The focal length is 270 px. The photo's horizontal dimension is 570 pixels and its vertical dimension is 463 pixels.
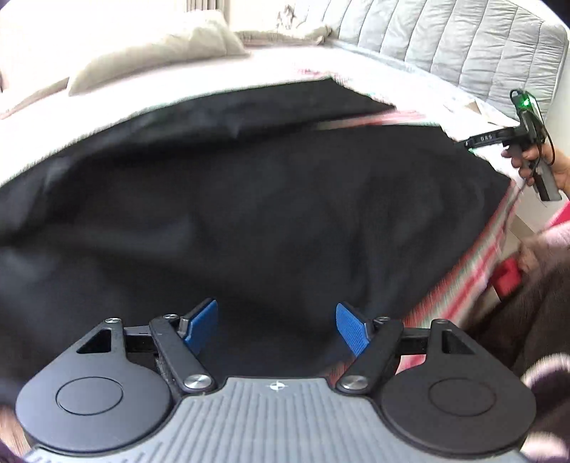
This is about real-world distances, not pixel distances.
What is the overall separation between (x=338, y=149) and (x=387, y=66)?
0.902 metres

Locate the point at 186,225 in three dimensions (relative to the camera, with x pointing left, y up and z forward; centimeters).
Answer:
(7.3, 1.4, 20.7)

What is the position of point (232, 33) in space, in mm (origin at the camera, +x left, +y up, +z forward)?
(155, 744, 713)

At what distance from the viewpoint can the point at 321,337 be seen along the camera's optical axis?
0.165 meters

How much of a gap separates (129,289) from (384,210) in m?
0.237

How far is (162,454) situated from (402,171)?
34.7cm

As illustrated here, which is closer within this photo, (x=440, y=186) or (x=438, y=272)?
(x=438, y=272)

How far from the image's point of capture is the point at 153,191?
22.3 cm

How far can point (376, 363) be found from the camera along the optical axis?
67 mm

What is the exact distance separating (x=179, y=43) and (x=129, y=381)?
2.963ft

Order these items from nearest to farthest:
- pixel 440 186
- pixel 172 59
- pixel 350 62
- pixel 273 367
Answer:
pixel 273 367 → pixel 440 186 → pixel 172 59 → pixel 350 62

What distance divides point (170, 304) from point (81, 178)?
17.1 cm

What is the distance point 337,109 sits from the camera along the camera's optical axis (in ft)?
1.327

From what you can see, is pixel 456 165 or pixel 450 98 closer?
pixel 456 165

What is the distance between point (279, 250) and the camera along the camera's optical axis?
0.681ft

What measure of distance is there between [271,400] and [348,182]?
25.3 centimetres

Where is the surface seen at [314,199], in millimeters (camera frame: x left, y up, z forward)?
(-36, 41, 247)

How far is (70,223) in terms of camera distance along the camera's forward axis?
182 mm

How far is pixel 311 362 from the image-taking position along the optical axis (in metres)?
0.153

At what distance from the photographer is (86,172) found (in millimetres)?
213

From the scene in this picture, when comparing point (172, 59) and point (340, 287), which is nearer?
point (340, 287)

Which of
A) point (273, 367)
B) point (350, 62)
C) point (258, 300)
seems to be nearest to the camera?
point (273, 367)

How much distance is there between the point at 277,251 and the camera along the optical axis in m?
0.207
